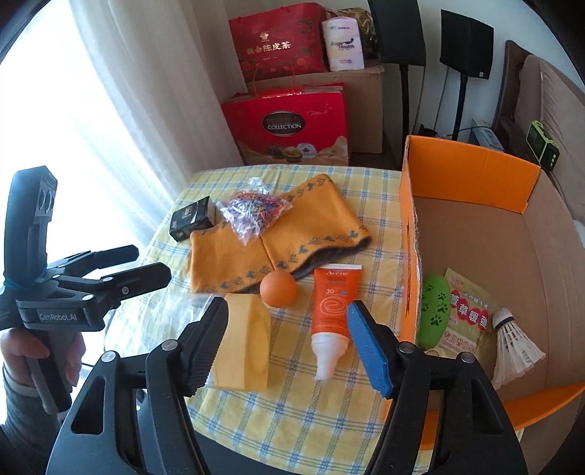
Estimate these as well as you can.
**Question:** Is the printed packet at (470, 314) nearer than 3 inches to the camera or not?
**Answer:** No

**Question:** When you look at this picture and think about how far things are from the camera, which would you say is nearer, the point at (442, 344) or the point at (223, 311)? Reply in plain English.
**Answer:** Weighing the point at (442, 344) against the point at (223, 311) for camera distance, the nearer is the point at (223, 311).

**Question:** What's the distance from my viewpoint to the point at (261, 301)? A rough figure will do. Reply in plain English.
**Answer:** The point at (261, 301) appears at a camera distance of 7 inches.

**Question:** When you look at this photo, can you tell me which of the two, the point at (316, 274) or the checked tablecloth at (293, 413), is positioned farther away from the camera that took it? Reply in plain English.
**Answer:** As for the point at (316, 274) and the checked tablecloth at (293, 413), the farther away is the point at (316, 274).

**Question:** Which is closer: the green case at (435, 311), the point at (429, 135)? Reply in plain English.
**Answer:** Of the two, the green case at (435, 311) and the point at (429, 135), the one nearest the camera is the green case at (435, 311).

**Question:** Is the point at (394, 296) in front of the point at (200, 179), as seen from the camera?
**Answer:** Yes

